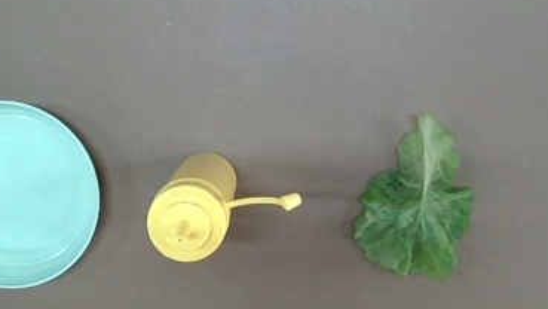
I'm wondering whether the lettuce leaf is less wide than 27 cm. Answer: yes
How long does the lettuce leaf measure from end to end? Answer: I'd guess 16.0 cm.
What's the depth to the lettuce leaf? Answer: Approximately 58.7 cm.
Calculate the distance from the yellow bottle seen at (187, 223) to the lettuce leaf seen at (412, 223). Answer: Roughly 25.7 cm.
whats closer to the camera the yellow bottle or the plate seen at (5, 186) Answer: The yellow bottle is closer.
